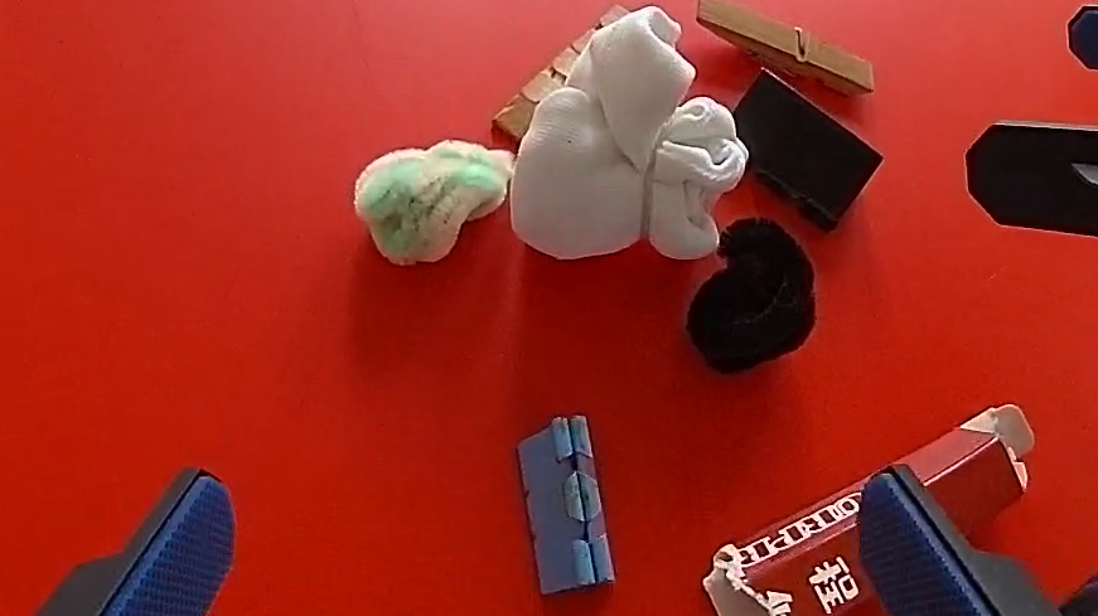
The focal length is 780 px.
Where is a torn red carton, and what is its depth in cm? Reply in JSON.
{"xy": [808, 566], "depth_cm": 14.1}
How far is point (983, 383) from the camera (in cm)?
18.6
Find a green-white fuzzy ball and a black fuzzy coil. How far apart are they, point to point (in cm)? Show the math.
Green-white fuzzy ball: pixel (429, 199), depth ≈ 15.9 cm
Black fuzzy coil: pixel (753, 296), depth ≈ 16.4 cm
Difference in the image plane ≈ 7.2 cm
Depth difference = 16.4 − 15.9 = 0.5 cm
Straight-line distance = √(difference in the image plane² + depth difference²) = √(7.2² + 0.5²) = 7.2 cm
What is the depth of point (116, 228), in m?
0.162
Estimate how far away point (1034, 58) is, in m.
0.257
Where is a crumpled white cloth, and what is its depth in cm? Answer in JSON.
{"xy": [620, 158], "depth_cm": 15.4}
